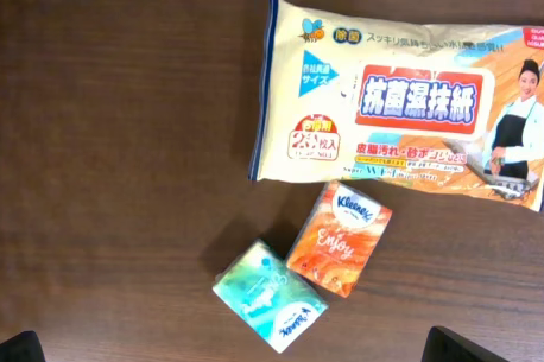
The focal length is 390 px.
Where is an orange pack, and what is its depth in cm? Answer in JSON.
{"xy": [347, 221], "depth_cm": 28.8}
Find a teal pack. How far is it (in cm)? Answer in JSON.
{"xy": [278, 304], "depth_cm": 29.2}
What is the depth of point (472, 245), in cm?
30.6
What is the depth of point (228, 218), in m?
0.324
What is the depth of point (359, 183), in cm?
31.3
